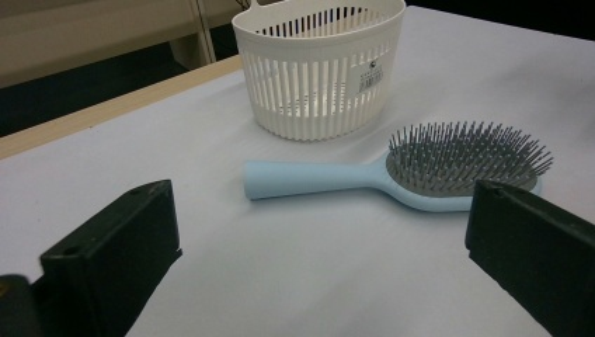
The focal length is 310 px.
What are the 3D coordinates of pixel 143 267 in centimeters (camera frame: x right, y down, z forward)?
(-3.7, 2.3, 7.2)

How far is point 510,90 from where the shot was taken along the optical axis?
1.182 ft

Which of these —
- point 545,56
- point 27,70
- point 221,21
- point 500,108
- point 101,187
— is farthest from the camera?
point 221,21

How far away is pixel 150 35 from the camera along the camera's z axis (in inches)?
58.04

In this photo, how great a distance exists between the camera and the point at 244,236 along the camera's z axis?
22.0 centimetres

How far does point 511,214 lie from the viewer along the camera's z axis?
0.234 ft

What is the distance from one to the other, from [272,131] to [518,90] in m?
0.298

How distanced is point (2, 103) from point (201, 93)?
6.547 ft

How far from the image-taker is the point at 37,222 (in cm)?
23.5

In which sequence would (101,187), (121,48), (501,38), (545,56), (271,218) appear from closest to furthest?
(271,218)
(101,187)
(545,56)
(501,38)
(121,48)

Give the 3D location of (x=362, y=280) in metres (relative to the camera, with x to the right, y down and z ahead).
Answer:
(0.041, 0.070, 0.192)

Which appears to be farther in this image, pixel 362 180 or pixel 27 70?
pixel 27 70

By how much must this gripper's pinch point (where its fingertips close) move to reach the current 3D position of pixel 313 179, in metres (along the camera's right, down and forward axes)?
(0.002, 0.000, 0.123)

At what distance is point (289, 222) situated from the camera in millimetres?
228

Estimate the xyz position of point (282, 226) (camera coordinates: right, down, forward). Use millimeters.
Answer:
(-11, 42, 225)

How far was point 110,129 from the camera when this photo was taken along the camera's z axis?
1.077ft

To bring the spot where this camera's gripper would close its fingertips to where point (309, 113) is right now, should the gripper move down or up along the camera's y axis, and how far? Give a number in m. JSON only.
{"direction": "up", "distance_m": 0.056}

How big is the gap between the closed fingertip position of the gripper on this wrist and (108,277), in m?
0.072

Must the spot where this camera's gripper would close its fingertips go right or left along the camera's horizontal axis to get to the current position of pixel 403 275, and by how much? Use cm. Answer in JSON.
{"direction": "right", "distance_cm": 5.7}

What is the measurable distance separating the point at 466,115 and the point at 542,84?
0.414ft

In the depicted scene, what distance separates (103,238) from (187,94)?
0.348 meters

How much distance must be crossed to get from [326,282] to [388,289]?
3.8 cm

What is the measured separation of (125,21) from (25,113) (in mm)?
858

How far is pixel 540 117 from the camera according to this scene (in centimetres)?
31.8

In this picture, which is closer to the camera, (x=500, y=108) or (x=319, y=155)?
(x=319, y=155)

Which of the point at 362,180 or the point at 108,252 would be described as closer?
the point at 108,252

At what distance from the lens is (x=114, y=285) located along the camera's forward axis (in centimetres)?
6.3
